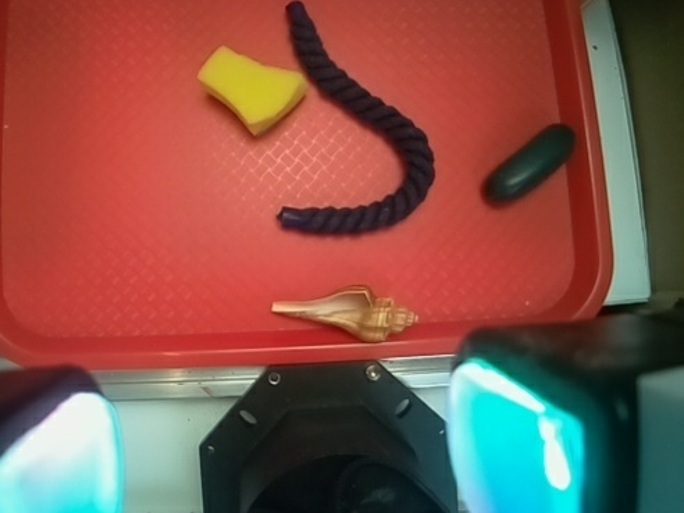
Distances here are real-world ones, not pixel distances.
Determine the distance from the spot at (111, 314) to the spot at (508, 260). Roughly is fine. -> 28 cm
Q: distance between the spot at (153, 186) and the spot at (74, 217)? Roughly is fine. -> 6 cm
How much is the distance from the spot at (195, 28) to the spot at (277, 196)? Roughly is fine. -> 14 cm
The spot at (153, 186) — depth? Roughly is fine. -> 31 cm
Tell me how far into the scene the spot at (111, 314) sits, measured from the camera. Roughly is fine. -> 31 cm
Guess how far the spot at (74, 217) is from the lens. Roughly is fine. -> 30 cm
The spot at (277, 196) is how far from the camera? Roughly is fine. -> 32 cm
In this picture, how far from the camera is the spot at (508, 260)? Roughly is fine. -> 34 cm
